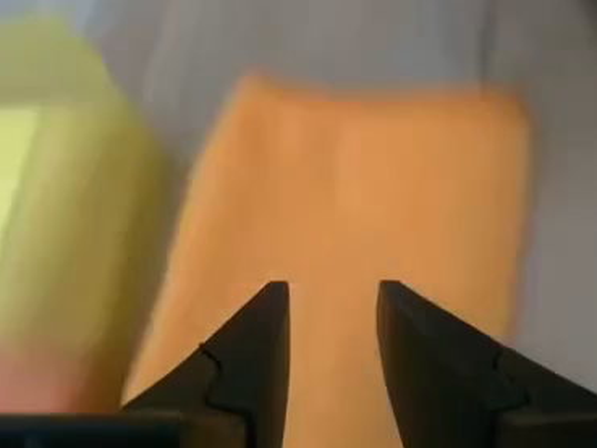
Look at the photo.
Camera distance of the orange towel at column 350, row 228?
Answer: 17 centimeters
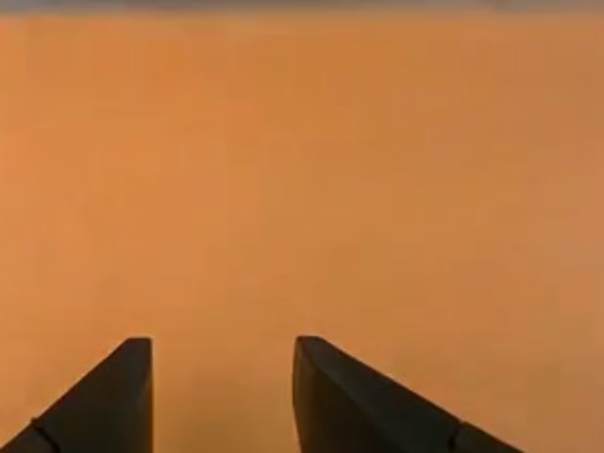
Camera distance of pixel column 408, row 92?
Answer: 16 centimeters
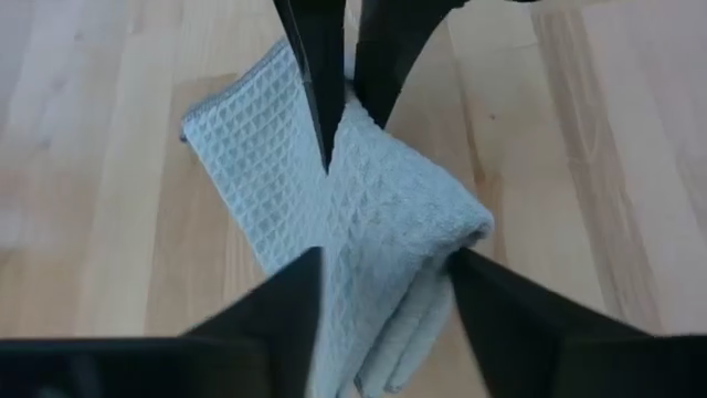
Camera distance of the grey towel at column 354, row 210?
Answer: 12 centimeters
